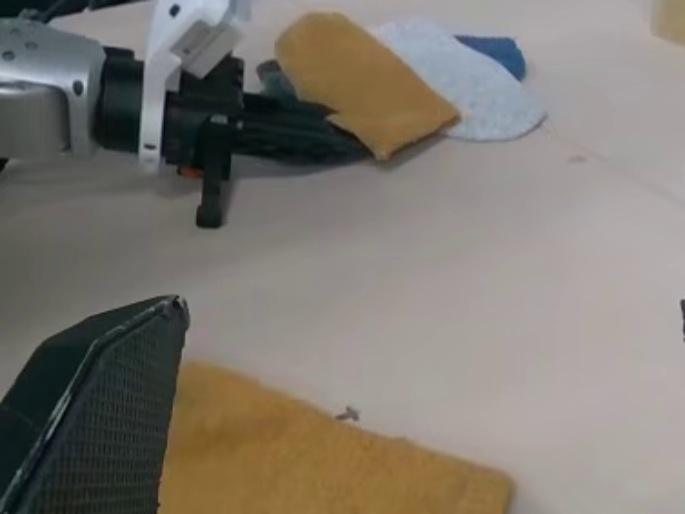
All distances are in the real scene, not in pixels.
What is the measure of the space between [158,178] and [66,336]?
0.327m

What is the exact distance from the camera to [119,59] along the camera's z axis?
1.164 ft

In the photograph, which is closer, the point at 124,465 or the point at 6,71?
the point at 124,465

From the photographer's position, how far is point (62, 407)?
0.068 metres

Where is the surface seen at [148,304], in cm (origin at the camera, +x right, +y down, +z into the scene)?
(-2.5, 0.6, 9.4)

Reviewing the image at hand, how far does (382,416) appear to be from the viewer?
0.243 meters

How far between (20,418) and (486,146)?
1.163 feet

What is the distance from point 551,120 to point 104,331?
0.376m

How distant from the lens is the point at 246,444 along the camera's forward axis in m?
0.230

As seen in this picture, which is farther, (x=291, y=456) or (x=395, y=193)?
(x=395, y=193)

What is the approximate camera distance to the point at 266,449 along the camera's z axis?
8.96 inches

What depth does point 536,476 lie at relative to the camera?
0.217 metres

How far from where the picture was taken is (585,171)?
1.195 feet

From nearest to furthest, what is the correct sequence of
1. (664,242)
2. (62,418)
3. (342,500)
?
(62,418)
(342,500)
(664,242)

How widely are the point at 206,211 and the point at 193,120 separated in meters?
0.045

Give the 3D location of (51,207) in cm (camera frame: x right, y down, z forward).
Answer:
(-15.2, -2.6, 37.7)

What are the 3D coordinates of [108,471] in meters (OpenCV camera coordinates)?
(-0.024, 0.022, 0.074)

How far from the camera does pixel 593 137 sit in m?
0.396

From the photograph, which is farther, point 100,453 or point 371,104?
point 371,104

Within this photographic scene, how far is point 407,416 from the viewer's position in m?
0.242

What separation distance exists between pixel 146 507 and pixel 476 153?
33.2 centimetres

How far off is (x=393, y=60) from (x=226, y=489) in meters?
0.300

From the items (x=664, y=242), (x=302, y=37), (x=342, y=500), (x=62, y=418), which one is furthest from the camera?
(x=302, y=37)
